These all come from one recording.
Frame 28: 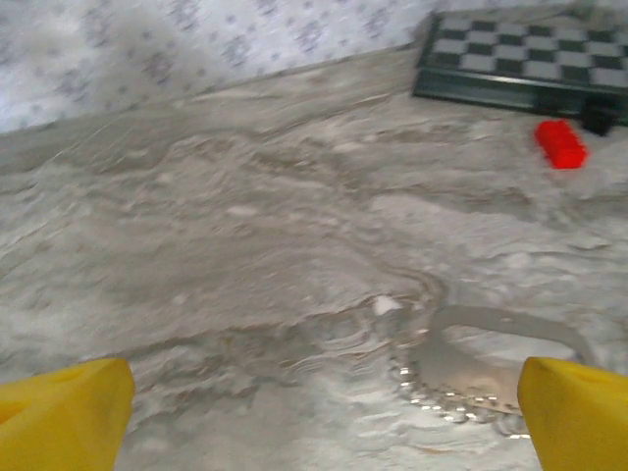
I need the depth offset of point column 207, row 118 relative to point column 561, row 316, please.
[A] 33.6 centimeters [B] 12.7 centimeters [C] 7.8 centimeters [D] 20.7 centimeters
[D] 20.7 centimeters

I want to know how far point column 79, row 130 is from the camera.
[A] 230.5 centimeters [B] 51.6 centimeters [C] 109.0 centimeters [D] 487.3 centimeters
[B] 51.6 centimeters

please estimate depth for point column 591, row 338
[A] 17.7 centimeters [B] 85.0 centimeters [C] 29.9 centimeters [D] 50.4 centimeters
[C] 29.9 centimeters

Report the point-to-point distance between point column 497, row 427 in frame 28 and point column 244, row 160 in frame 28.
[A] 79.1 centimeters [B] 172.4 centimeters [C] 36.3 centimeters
[C] 36.3 centimeters

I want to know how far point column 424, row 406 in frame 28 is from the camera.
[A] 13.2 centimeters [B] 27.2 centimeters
[B] 27.2 centimeters

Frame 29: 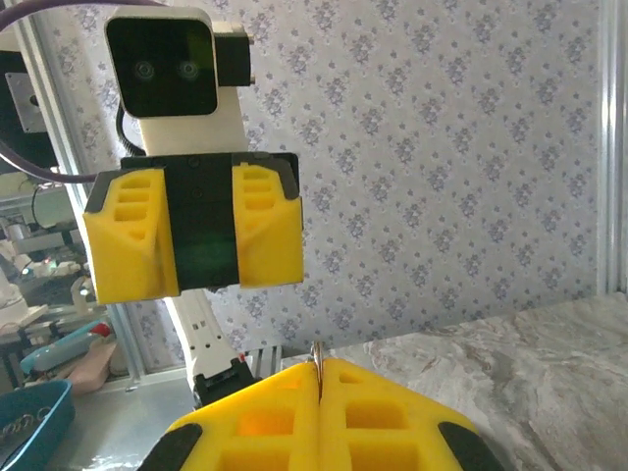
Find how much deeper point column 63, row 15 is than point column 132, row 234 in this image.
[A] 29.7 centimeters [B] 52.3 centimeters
[B] 52.3 centimeters

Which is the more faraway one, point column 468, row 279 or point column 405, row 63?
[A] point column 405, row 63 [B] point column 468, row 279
[B] point column 468, row 279

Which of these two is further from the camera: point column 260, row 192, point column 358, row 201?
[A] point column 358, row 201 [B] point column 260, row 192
[A] point column 358, row 201

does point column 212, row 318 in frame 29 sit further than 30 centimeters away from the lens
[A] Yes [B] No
[A] Yes

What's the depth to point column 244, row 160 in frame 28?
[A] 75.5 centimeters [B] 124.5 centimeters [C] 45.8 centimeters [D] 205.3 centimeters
[C] 45.8 centimeters

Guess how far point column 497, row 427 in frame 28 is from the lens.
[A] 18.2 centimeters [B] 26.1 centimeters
[B] 26.1 centimeters

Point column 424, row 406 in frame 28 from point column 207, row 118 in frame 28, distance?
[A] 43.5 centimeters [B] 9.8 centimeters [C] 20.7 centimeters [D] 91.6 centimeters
[A] 43.5 centimeters

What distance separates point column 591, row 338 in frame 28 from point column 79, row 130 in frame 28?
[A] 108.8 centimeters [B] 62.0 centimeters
[B] 62.0 centimeters

